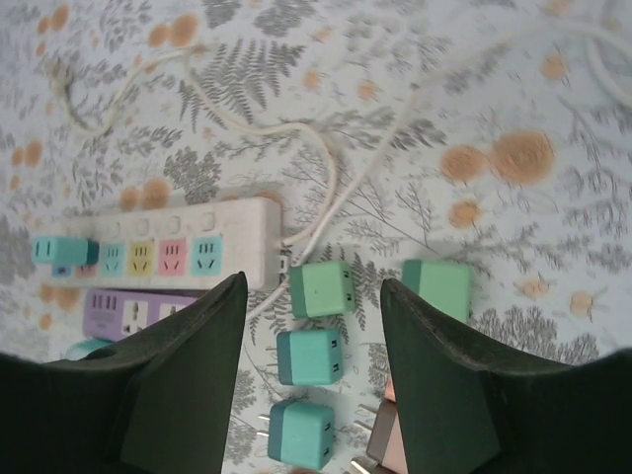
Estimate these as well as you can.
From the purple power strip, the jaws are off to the right as seen in the photo.
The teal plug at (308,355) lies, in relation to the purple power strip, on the right side of it in the image.
